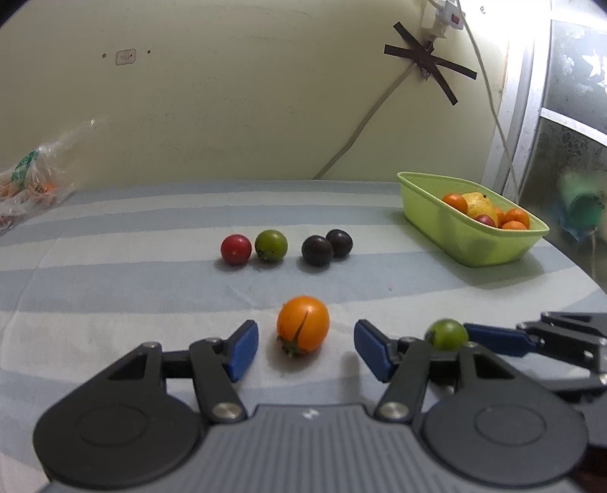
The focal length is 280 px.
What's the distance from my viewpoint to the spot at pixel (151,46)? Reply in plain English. I'd estimate 276 mm.
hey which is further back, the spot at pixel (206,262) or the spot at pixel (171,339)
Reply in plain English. The spot at pixel (206,262) lies farther out.
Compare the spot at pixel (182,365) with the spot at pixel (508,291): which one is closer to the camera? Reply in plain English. the spot at pixel (182,365)
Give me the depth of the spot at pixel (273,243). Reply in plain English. 227 mm from the camera.
